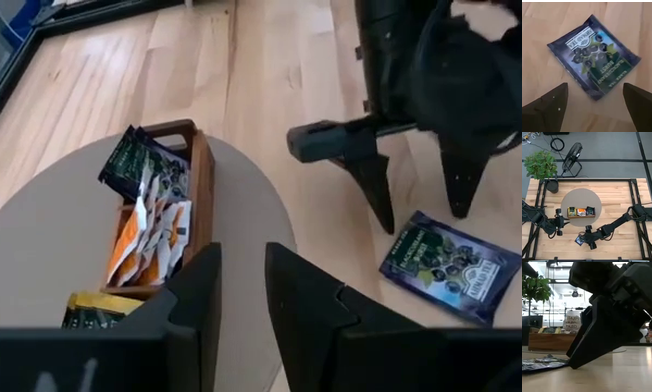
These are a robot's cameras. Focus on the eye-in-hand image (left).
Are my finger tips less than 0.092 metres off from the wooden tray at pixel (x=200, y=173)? nope
